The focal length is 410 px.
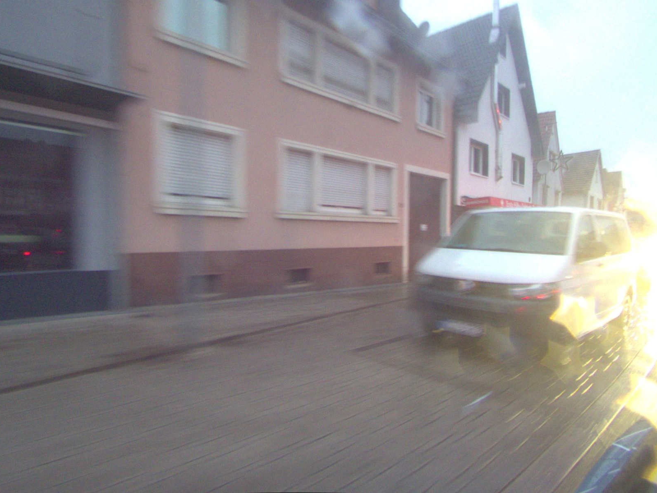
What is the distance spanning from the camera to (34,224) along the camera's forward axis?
18.7 ft

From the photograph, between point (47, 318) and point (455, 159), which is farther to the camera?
point (455, 159)

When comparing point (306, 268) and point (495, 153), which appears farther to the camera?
point (495, 153)

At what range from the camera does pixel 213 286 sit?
8166mm

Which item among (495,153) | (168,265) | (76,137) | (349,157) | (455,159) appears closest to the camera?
(76,137)

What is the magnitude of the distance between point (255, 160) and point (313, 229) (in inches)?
91.0

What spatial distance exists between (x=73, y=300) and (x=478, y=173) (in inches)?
583

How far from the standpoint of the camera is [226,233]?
8.22 meters

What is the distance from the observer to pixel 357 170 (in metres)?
11.5

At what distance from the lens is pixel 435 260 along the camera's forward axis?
18.6ft

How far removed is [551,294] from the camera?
4.84 metres

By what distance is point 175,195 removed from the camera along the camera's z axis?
7582 mm

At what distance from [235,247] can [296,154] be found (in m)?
2.83

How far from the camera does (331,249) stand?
34.6ft

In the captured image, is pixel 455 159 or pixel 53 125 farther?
pixel 455 159

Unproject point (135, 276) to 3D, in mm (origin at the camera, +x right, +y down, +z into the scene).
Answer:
(-3338, 495, 6811)

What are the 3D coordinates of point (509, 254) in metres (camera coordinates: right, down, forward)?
(2.22, 0.09, 5.21)

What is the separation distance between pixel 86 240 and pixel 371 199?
7.59 m

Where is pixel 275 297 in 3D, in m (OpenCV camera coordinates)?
(-1.16, 1.05, 8.75)

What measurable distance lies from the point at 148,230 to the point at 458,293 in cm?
516

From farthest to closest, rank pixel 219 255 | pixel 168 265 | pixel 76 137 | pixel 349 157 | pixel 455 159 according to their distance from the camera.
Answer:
pixel 455 159
pixel 349 157
pixel 219 255
pixel 168 265
pixel 76 137

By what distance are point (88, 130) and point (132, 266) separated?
223 centimetres

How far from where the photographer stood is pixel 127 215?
6.70 m
